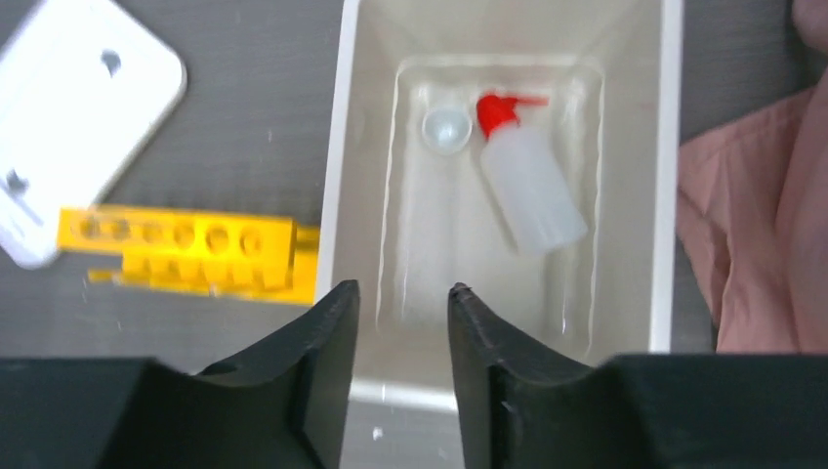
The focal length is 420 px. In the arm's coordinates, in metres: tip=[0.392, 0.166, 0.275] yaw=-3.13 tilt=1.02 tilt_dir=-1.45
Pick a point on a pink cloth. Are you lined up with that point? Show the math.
Pink cloth: at (754, 165)
Spot straight below the gripper: (452, 293)
Error right in the picture ≈ 0.259 m
Error up in the picture ≈ 0.107 m
Picture right, in the arm's axes = (cos(yaw), sin(yaw)) = (cos(-3.13), sin(-3.13)) = (-1.000, -0.012)
Picture up, in the arm's axes = (-sin(yaw), cos(yaw)) = (0.012, -1.000)
Move = error right × picture right + error up × picture up = 0.259 × (-1.000, -0.012) + 0.107 × (0.012, -1.000) = (-0.258, -0.110) m
Target = tip + move = (0.392, 0.166) + (-0.258, -0.110) = (0.134, 0.056) m
Length of the move = √((-0.258)² + (-0.110)²) = 0.280 m
Lined up (within 0.02 m)? 0.280 ≥ 0.02, so no
